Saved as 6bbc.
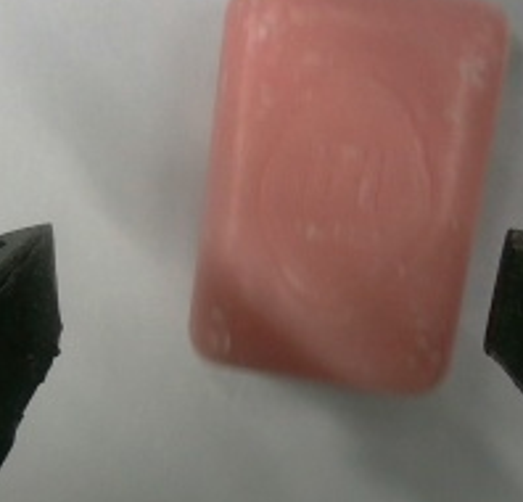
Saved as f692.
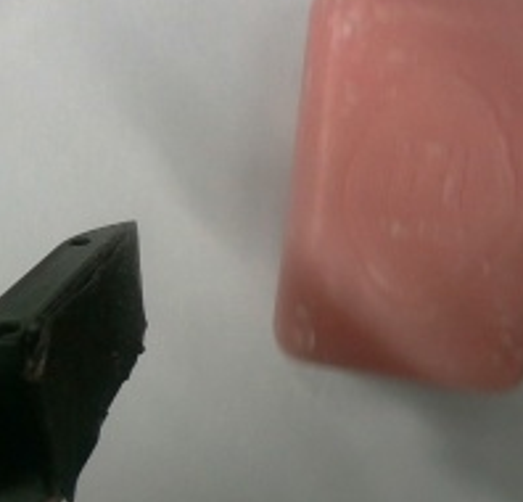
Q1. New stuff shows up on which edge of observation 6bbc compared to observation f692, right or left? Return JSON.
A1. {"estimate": "right"}

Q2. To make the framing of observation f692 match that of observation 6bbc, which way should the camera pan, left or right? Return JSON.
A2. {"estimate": "right"}

